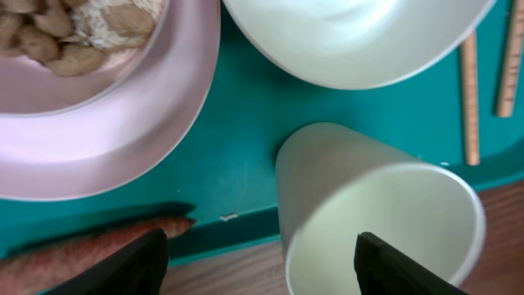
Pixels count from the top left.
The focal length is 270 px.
Prompt: After flipping this image so left swaps with right, is the carrot stick near (83, 253) on the right or left?
Response: right

Prompt: Would pushing the carrot stick near (83, 253) toward the gripper mean moving it leftward in the camera's view?
Response: no

